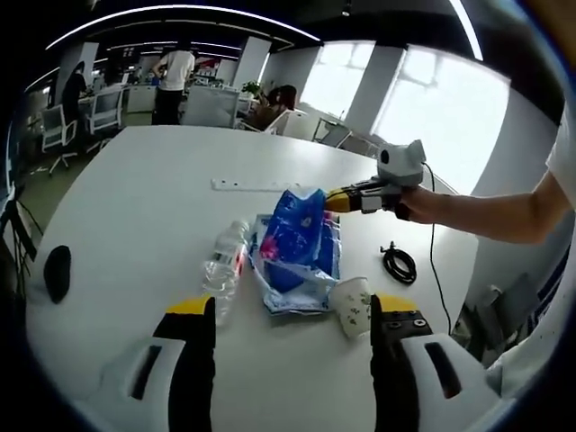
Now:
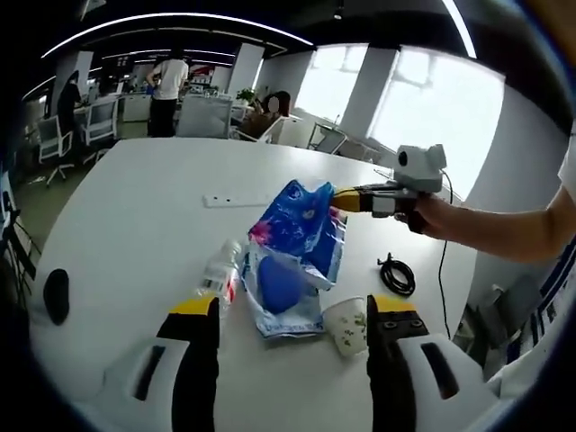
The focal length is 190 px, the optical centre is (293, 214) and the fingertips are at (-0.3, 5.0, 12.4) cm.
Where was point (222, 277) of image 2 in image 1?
[232, 251]
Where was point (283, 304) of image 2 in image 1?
[290, 283]
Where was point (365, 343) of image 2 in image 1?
[370, 332]
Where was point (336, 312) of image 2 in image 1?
[342, 290]
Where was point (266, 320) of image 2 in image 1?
[273, 297]
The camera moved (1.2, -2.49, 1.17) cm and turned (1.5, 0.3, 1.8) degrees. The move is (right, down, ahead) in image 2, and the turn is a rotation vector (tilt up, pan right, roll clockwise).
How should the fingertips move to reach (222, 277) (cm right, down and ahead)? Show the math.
In image 1: (232, 251)
Lens distortion: too large to triangulate
Depth by eye ≈ 23.0 cm
Right of the camera ≈ -9.3 cm
Down from the camera ≈ 8.4 cm
From the fingertips = (right, down, depth) - fingertips = (-9.3, 8.4, 23.0) - (-0.3, 5.0, 12.4) = (-9.0, 3.4, 10.6) cm
Between the fingers? no
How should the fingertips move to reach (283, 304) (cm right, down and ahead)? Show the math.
In image 1: (290, 283)
Lens distortion: too large to triangulate
Depth by eye ≈ 27.3 cm
Right of the camera ≈ -1.4 cm
Down from the camera ≈ 14.1 cm
From the fingertips = (right, down, depth) - fingertips = (-1.4, 14.1, 27.3) - (-0.3, 5.0, 12.4) = (-1.1, 9.1, 14.9) cm
Between the fingers? no
